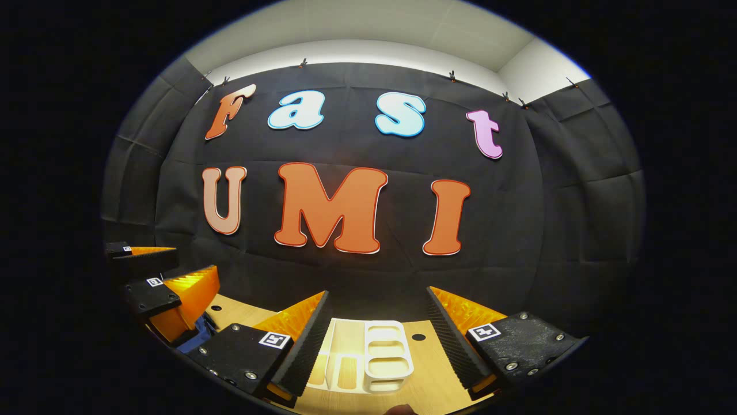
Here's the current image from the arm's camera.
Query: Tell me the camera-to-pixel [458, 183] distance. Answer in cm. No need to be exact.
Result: ~60 centimeters
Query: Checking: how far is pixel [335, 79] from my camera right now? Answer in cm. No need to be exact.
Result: ~58 centimeters
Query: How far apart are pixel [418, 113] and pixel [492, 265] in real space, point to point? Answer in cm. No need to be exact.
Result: ~75 centimeters
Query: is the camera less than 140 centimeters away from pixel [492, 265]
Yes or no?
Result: yes
